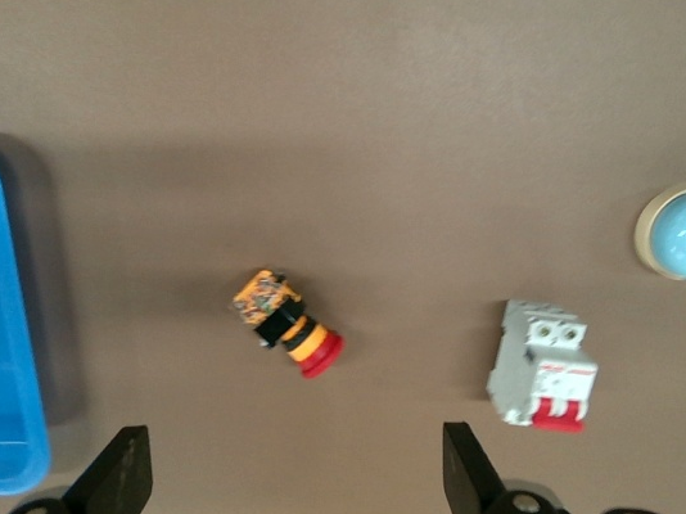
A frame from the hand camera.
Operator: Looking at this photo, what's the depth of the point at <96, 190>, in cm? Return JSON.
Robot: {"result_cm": 32.9}
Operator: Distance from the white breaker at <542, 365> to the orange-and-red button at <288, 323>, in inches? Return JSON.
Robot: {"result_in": 6.3}
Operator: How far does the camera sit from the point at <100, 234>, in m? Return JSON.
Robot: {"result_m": 0.338}
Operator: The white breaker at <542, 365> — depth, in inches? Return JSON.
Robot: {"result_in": 12.0}
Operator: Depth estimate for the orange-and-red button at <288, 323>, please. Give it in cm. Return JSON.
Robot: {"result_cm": 32.8}
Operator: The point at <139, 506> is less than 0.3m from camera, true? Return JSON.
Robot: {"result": true}
